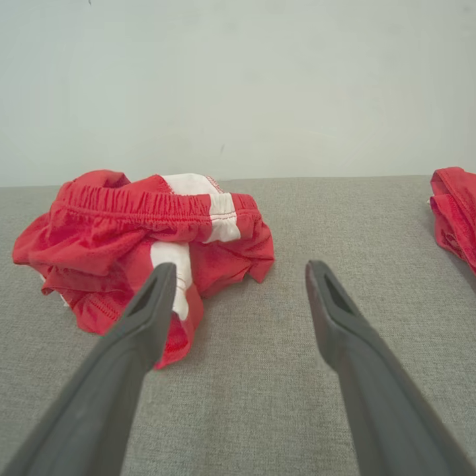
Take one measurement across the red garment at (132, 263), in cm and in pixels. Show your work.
True span ≈ 14.0 cm
Edge pixels: (78, 323), (211, 179)
Span in the image = √((211 - 78)² + (323 - 179)²) = 196 px
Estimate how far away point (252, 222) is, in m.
0.21
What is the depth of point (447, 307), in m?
0.23
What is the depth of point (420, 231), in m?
0.31
